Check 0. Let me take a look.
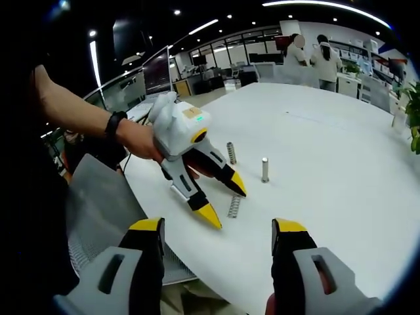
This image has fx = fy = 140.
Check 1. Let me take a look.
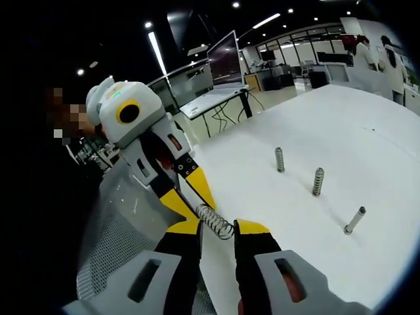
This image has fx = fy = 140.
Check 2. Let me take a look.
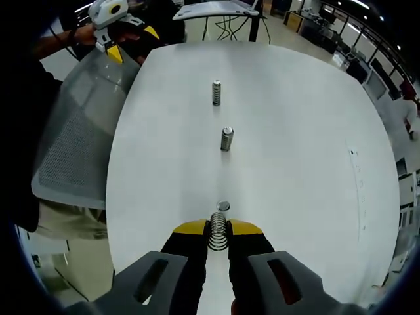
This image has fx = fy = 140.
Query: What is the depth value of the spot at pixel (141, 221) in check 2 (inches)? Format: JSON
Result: {"estimate_in": 7.5}
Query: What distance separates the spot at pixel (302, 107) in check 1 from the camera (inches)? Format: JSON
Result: {"estimate_in": 19.9}
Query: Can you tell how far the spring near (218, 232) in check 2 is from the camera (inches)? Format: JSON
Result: {"estimate_in": 4.4}
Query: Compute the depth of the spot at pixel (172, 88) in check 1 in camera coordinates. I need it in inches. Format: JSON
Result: {"estimate_in": 199.3}
